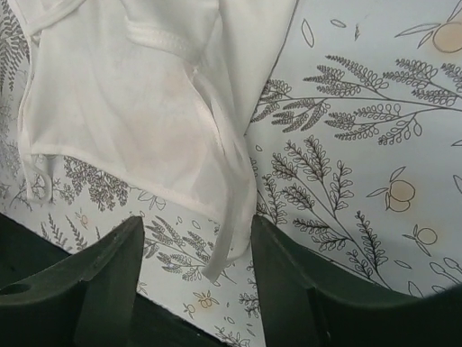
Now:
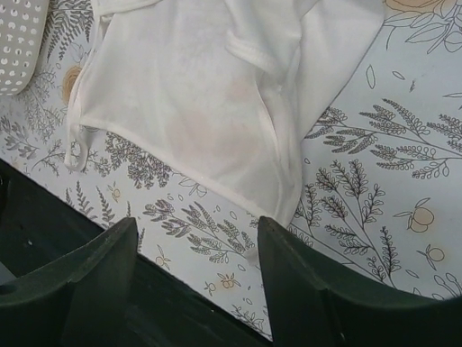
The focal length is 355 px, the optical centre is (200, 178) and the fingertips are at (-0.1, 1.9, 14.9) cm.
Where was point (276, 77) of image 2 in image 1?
[187, 58]
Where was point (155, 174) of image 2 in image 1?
[114, 192]
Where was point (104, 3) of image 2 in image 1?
[30, 21]
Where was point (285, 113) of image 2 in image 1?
[217, 97]
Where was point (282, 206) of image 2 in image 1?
[236, 207]
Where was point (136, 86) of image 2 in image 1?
[79, 101]
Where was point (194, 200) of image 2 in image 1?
[155, 214]
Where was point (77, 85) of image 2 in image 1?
[22, 112]
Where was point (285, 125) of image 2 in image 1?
[220, 112]
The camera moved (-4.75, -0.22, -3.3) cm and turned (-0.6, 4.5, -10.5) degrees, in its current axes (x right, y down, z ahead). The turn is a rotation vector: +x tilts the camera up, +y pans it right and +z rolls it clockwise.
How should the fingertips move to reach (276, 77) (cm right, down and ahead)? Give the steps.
Match in image 1: (187, 58)
Lens distortion: small
Without the rotation = (187, 58) rotated by (0.6, -4.5, 10.5) degrees = (182, 51)
Disparity in x = 182 - 276 = -94 px
Pixels from centre = 182 - 200 = -18 px
Depth = (focal length * move right - pixels from centre * move ahead) / disparity = (355 * (-4.75) - (-18) * (-3.3)) / (-94) = (-1686.25 - 59.4) / (-94) = -1745.65 / (-94) = 18.6 cm
Right of the camera = (x - centre x) * depth / focal length = (276 - 200) * 18.6 / 355 = 4.0 cm
Down from the camera = (y - centre y) * depth / focal length = (77 - 178) * 18.6 / 355 = -5.3 cm
Offset = (right, down, depth) - fingertips = (4.0, -5.3, 18.6) - (-0.1, 1.9, 14.9) = (4.1, -7.2, 3.7) cm
Between the fingers? no
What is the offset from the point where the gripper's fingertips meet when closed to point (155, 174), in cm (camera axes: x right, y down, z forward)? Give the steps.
Match in image 1: (114, 192)
Lens distortion: small
Without the rotation = (114, 192) rotated by (0.6, -4.5, 10.5) degrees = (83, 170)
Disparity in x = 83 - 155 = -72 px
Pixels from centre = 83 - 200 = -117 px
Depth = (focal length * move right - pixels from centre * move ahead) / disparity = (355 * (-4.75) - (-117) * (-3.3)) / (-72) = (-1686.25 - 386.1) / (-72) = -2072.35 / (-72) = 28.8 cm
Right of the camera = (x - centre x) * depth / focal length = (155 - 200) * 28.8 / 355 = -3.7 cm
Down from the camera = (y - centre y) * depth / focal length = (174 - 178) * 28.8 / 355 = -0.3 cm
Offset = (right, down, depth) - fingertips = (-3.7, -0.3, 28.8) - (-0.1, 1.9, 14.9) = (-3.6, -2.2, 13.9) cm
Between the fingers? no
